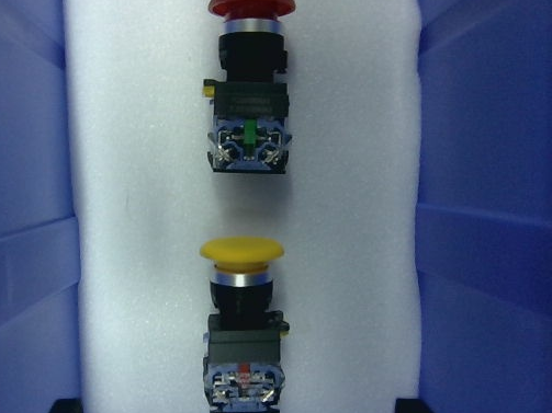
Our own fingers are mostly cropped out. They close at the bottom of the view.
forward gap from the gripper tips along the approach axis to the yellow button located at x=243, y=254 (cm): 6.5
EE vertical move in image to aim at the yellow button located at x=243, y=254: up
